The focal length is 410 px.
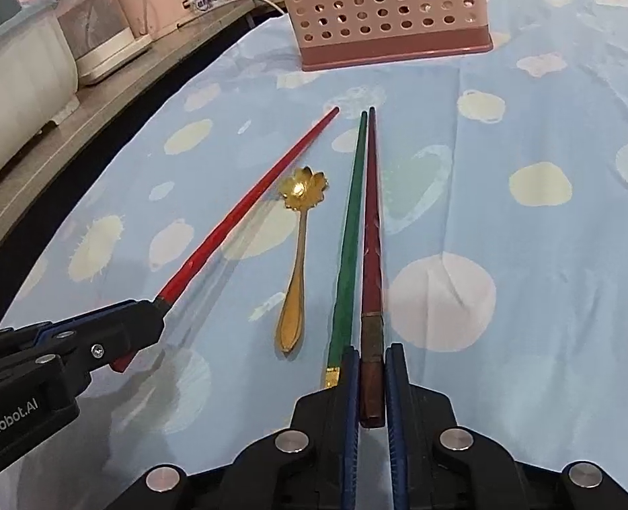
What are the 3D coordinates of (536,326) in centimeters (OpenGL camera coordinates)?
(8.4, -2.8, -14.1)

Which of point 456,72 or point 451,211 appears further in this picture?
point 456,72

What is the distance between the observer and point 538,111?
22.8 cm

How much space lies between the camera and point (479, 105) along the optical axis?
25.3 centimetres

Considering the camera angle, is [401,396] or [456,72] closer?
[401,396]

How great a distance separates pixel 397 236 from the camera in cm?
19.8

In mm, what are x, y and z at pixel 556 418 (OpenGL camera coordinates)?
(80, -56, -115)

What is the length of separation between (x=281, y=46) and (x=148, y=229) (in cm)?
30.3

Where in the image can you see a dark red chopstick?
(371,222)

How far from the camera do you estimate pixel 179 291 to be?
18.4 cm

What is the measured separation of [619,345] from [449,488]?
10.6cm

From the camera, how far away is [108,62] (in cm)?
60.4

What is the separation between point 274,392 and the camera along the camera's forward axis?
0.16 metres

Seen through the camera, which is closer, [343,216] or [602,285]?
[602,285]

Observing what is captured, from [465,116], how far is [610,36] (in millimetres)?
218

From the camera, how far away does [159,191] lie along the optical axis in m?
0.31

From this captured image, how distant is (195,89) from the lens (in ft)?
1.49

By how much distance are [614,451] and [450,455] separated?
0.269 ft
